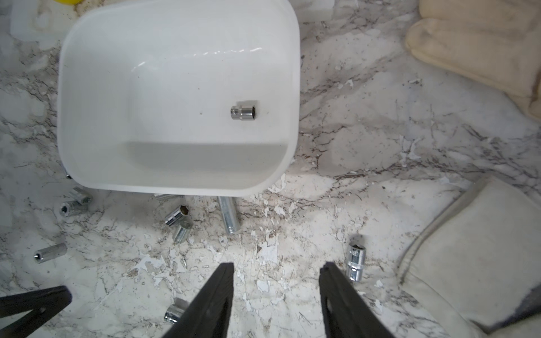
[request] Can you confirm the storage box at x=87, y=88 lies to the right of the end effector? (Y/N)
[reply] N.
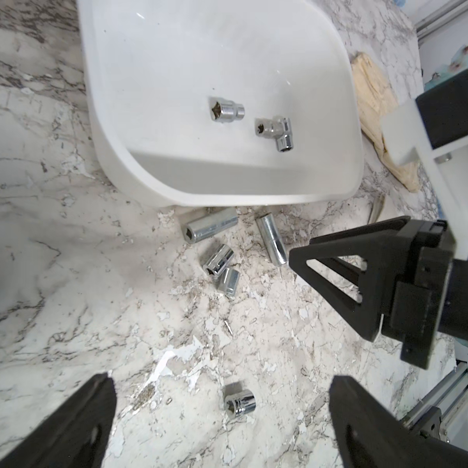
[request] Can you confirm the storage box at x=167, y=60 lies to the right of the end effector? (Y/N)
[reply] N.
